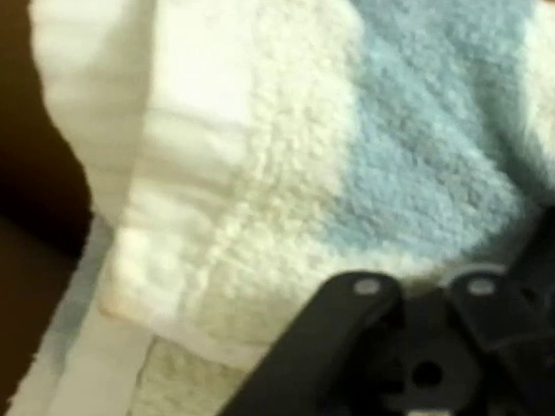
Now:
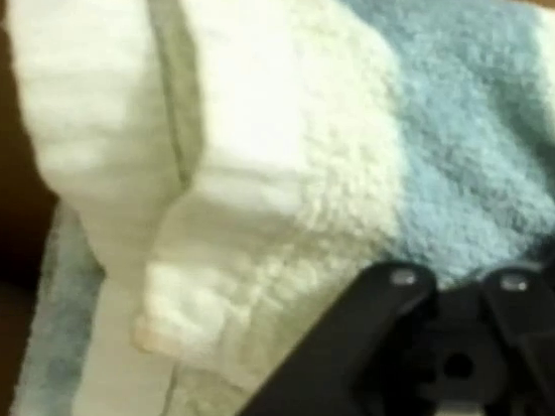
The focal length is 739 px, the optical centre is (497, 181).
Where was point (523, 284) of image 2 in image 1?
[490, 288]
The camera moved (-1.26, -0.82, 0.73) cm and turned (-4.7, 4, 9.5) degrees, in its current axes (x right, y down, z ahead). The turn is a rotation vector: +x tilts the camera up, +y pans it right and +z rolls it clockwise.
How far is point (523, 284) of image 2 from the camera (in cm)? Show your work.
In image 1: (490, 288)
Lens distortion: small
Without the rotation = (490, 288) rotated by (4.7, -4, -9.5) degrees = (451, 231)
Shift in x = 451 - 523 = -72 px
Pixels from centre = 451 - 497 = -46 px
Depth = (focal length × move right - pixels from centre × move ahead) / shift = (739 × (-1.26) - (-46) × 0.73) / (-72) = (-931.14 - (-33.58)) / (-72) = -897.56 / (-72) = 12.5 cm
